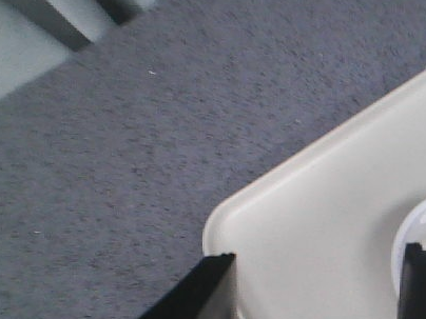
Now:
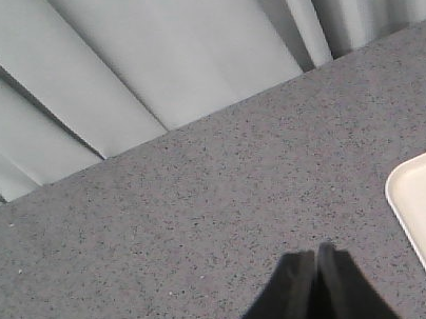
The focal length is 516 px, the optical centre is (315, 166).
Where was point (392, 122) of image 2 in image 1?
[203, 129]
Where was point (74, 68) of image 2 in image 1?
out of view
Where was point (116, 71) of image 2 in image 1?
out of view
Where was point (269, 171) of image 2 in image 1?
[39, 221]
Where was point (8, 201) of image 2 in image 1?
out of view
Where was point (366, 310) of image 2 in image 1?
on the gripper
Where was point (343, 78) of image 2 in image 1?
[129, 61]
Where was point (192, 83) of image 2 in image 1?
out of view
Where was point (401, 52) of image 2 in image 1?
[204, 15]
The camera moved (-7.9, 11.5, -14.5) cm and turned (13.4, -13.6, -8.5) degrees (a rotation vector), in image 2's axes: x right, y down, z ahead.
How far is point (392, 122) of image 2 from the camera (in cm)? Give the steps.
Same point in image 1: (203, 129)
Lens distortion: small
With the camera's turn undone = (203, 129) rotated by (-13.4, 13.6, 8.5) degrees = (325, 243)
Disparity in y = 243 - 122 = 121 px
Pixels from centre = 243 - 166 = 77 px
Depth = (focal length · move down - pixels from centre · move ahead) / disparity = (516 · 11.5 - 77 · (-14.5)) / 121 = (5934 - (-1116.5)) / 121 = 7050.5 / 121 = 58.3 cm
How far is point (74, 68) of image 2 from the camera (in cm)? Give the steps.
Same point in image 1: out of view, so can't triangulate
Depth by eye ≈ 55.6 cm
